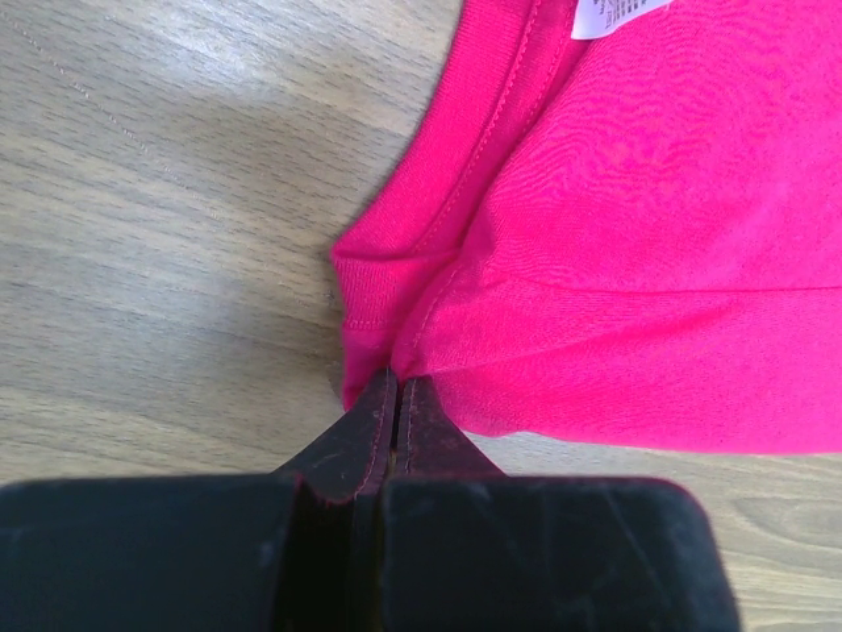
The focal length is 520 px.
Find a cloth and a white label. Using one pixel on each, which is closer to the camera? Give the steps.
Cloth: pixel (597, 246), depth ≈ 15.6 cm
White label: pixel (600, 19), depth ≈ 13.4 cm
Comparison: 13.4 < 15.6
Answer: white label
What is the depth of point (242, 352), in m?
0.146
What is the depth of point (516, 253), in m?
0.151
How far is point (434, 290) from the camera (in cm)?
15.2
